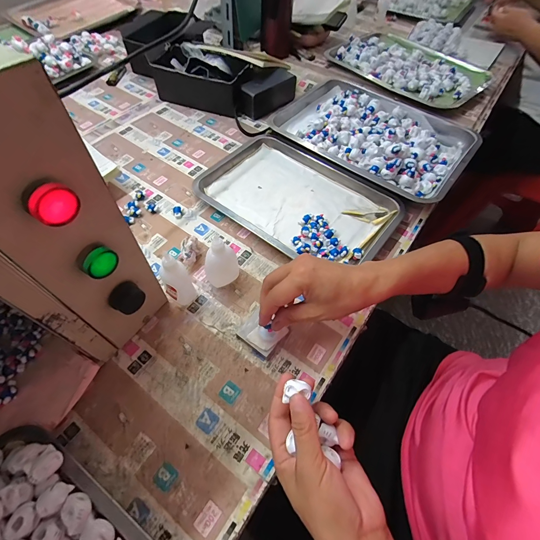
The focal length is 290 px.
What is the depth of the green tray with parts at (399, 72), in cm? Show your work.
Edge pixels: (342, 44), (476, 95)
Actual size: about 32.8 cm
Size in pixels = sqrt((476 - 342)^2 + (95 - 44)^2) = 143 px
Distance from the camera = focal length * actual size / size in pixels = 290 * 32.8 / 143 = 66.5 cm
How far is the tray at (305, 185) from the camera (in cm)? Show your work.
Edge pixels: (214, 165), (380, 249)
Actual size: about 31.1 cm
Size in pixels = sqrt((380 - 214)^2 + (249 - 165)^2) = 186 px
Distance from the camera = focal length * actual size / size in pixels = 290 * 31.1 / 186 = 48.5 cm
